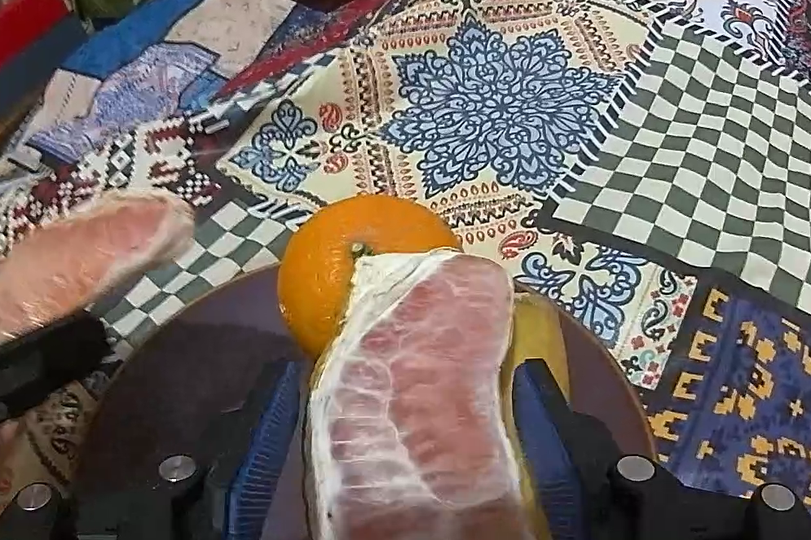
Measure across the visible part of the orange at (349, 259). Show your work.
True span ≈ 6.0 cm
Edges: (280, 312), (420, 205)
Apparent span = √((420 - 280)² + (312 - 205)²) = 176 px
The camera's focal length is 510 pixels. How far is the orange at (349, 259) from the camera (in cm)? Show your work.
Distance from the camera = focal length × true span / apparent span = 510 × 6.0 / 176 = 17.4 cm
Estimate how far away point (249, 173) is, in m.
0.260
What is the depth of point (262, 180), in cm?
25.8
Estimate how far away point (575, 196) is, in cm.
21.7
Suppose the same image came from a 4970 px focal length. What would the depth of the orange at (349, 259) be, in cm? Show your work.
Distance from the camera = focal length × true span / apparent span = 4970 × 6.0 / 176 = 169.4 cm
